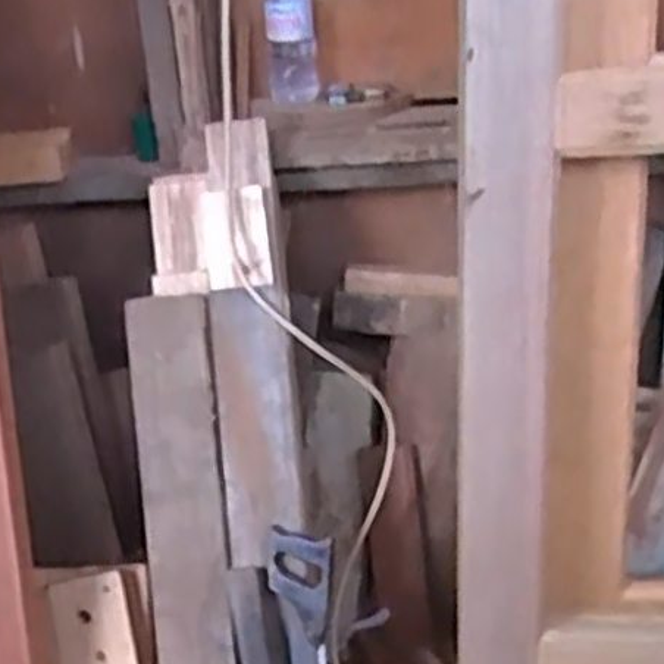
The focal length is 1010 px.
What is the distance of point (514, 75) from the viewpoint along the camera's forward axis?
108.3cm

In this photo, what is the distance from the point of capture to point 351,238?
1.587 meters

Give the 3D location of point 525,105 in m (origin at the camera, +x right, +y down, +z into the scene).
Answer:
(0.206, -0.244, 1.096)

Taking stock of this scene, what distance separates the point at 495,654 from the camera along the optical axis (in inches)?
53.00

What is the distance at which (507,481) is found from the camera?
4.234ft

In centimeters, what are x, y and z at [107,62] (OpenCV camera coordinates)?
(-34.2, -41.3, 150.4)

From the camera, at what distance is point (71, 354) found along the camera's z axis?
1.607m

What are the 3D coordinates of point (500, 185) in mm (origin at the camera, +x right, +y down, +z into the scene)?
(182, -160, 1112)

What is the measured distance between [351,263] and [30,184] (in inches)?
21.39

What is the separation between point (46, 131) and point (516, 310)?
0.839 meters

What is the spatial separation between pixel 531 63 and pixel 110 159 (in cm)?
75.5

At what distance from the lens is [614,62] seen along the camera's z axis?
1.155m

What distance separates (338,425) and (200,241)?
387 mm

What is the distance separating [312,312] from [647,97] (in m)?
0.684

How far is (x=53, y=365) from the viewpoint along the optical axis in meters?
1.600

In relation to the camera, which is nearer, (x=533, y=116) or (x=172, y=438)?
(x=533, y=116)

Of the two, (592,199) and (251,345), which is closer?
(592,199)

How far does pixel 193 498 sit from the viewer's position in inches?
54.40

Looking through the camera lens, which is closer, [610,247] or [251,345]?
[610,247]

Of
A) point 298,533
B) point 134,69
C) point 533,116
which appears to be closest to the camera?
point 533,116

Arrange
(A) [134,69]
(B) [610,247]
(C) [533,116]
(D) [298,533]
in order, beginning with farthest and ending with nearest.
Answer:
(A) [134,69] → (D) [298,533] → (B) [610,247] → (C) [533,116]

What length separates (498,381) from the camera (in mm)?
1238

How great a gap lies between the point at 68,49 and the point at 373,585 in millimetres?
967
